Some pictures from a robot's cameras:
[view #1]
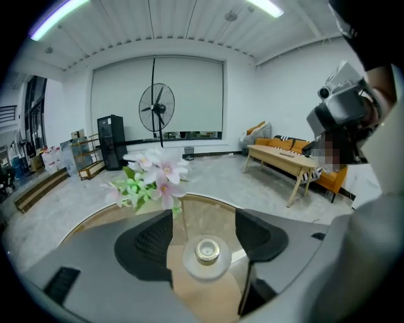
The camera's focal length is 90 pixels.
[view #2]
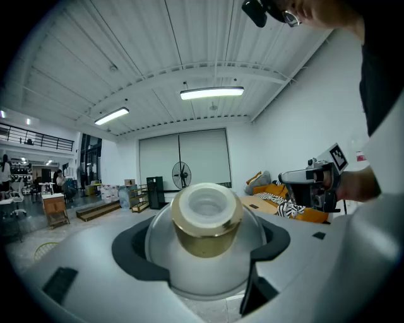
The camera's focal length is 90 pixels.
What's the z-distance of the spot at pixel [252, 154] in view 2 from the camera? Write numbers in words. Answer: Three hundred twenty centimetres
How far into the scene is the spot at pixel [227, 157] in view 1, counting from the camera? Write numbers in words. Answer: Two hundred forty-three centimetres
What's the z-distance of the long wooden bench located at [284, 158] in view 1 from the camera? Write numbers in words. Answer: Eighty centimetres
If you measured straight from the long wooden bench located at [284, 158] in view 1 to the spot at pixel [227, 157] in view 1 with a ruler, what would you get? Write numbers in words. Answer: One hundred sixty-five centimetres
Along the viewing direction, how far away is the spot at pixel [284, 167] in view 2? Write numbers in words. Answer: Two hundred one centimetres
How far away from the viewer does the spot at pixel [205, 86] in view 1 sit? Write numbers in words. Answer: Two hundred five centimetres
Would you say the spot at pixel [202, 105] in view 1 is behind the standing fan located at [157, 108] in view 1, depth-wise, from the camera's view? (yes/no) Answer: Yes
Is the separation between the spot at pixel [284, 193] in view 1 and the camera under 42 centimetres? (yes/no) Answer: No
